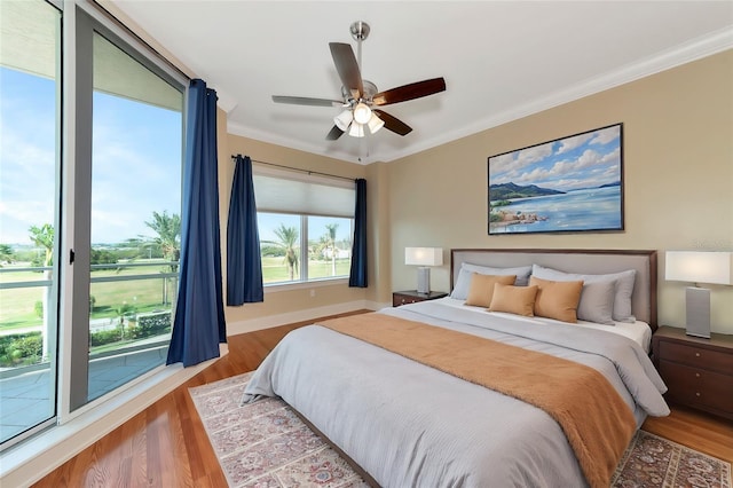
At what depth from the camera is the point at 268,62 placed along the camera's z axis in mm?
2764

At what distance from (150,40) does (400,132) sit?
7.33 ft

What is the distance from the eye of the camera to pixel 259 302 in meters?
4.36

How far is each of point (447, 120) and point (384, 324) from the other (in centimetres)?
284

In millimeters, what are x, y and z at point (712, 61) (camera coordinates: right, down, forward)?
(2776, -1464, 2400)

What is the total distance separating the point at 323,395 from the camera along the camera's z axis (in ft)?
5.86

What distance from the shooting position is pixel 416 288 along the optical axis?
486 cm

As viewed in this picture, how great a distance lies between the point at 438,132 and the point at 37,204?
4.16 metres

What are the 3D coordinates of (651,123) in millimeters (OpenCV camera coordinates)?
(2557, -1086, 2691)

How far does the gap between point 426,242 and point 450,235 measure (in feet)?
1.51

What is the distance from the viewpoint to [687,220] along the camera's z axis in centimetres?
251

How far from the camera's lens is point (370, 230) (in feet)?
18.1

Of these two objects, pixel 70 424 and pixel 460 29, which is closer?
pixel 70 424

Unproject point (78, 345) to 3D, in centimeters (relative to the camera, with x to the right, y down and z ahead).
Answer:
(-188, 66, 196)

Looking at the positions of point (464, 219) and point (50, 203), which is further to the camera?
point (464, 219)

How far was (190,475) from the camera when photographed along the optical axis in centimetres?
164

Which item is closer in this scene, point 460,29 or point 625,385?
point 625,385

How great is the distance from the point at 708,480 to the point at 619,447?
0.68 metres

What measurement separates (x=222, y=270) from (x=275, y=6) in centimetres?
258

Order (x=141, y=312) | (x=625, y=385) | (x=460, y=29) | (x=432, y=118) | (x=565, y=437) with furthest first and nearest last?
(x=432, y=118) > (x=141, y=312) > (x=460, y=29) > (x=625, y=385) > (x=565, y=437)

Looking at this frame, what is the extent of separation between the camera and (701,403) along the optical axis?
212 centimetres

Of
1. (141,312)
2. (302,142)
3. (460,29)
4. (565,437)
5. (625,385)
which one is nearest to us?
(565,437)

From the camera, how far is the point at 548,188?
332 centimetres
